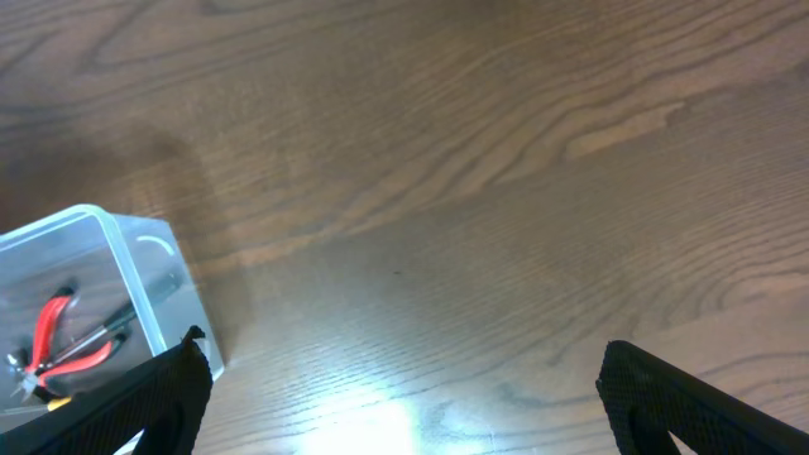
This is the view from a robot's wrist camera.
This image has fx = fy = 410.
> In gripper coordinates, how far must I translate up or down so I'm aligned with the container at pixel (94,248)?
down: 116 mm
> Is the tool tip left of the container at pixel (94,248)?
no
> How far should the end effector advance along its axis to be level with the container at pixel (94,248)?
282 mm
